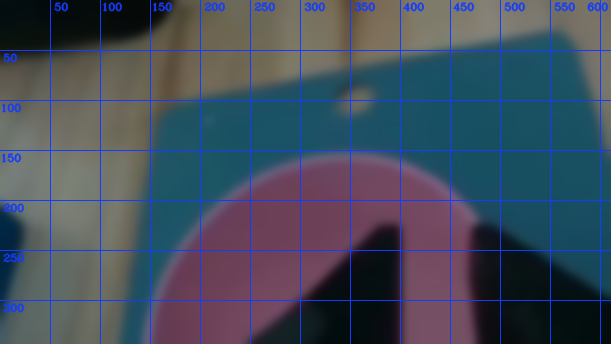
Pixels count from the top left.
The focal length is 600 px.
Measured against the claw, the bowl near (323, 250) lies left.
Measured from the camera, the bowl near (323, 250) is 31 cm away.
